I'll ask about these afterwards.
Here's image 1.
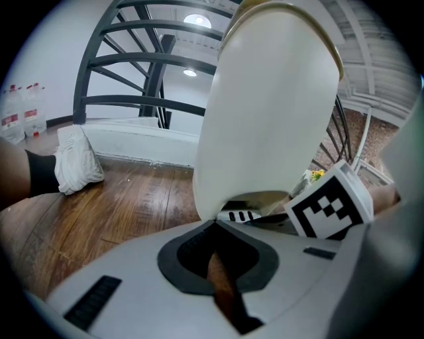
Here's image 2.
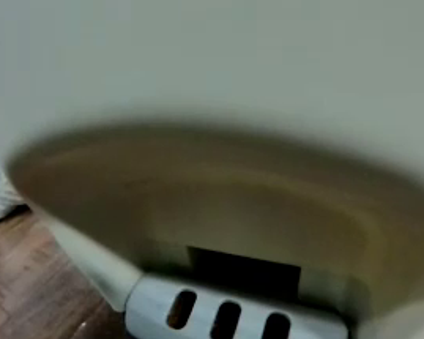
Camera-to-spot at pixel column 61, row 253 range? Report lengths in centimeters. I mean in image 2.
The picture puts the spot at pixel column 61, row 253 at a depth of 19.0 centimeters.
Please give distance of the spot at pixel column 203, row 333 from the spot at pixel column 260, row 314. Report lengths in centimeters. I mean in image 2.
The straight-line distance between the spot at pixel column 203, row 333 and the spot at pixel column 260, row 314 is 2.7 centimeters.
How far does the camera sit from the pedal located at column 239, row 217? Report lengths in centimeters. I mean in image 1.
Seen from the camera, the pedal located at column 239, row 217 lies at a depth of 19.5 centimeters.
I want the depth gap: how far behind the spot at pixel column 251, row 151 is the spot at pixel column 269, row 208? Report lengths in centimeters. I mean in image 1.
Along the optical axis, the spot at pixel column 269, row 208 is offset behind the spot at pixel column 251, row 151 by 10.7 centimeters.
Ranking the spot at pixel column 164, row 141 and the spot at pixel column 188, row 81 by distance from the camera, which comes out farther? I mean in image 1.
Between the spot at pixel column 164, row 141 and the spot at pixel column 188, row 81, the greater distance from the camera belongs to the spot at pixel column 188, row 81.
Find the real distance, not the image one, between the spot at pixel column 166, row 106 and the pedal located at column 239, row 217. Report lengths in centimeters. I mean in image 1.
A straight line from the spot at pixel column 166, row 106 to the pedal located at column 239, row 217 would be 42.3 centimeters long.
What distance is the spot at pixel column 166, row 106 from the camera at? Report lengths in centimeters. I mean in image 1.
The camera sees the spot at pixel column 166, row 106 at a depth of 31.6 centimeters.
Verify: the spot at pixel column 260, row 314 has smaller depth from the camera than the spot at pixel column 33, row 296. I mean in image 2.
Yes
